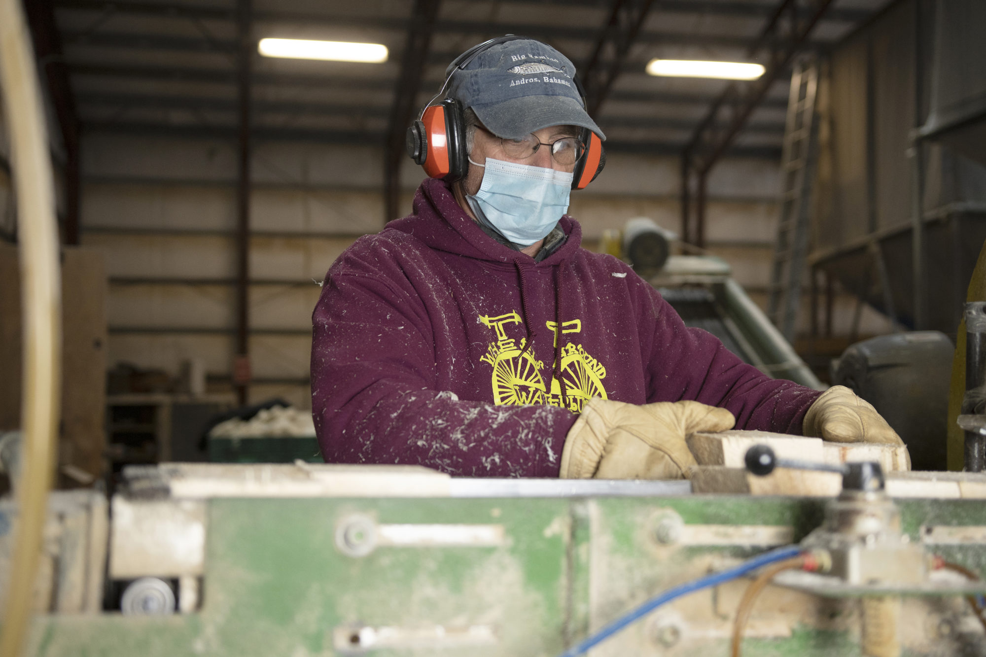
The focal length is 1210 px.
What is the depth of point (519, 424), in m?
1.416
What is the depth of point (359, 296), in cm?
164.8
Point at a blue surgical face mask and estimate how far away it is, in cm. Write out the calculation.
Position in the image: (520, 199)
Opposite edges: (466, 196), (567, 206)
Apparent size = sqrt((567 - 466)**2 + (206 - 196)**2) = 101 px
Real size ~ 15.6 cm
Distance from the camera = focal length * real size / apparent size = 1210 * 15.6 / 101 = 186.9 cm
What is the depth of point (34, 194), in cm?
100.5
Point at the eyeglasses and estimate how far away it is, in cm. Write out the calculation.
Position in the image: (532, 143)
Opposite edges: (477, 126), (584, 152)
Apparent size = sqrt((584 - 477)**2 + (152 - 126)**2) = 110 px
Real size ~ 17.1 cm
Distance from the camera = focal length * real size / apparent size = 1210 * 17.1 / 110 = 188.1 cm
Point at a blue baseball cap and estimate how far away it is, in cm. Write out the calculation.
Position in the image: (518, 88)
Opposite edges: (445, 70), (605, 137)
Apparent size = sqrt((605 - 445)**2 + (137 - 70)**2) = 173 px
Real size ~ 25.7 cm
Distance from the camera = focal length * real size / apparent size = 1210 * 25.7 / 173 = 179.8 cm
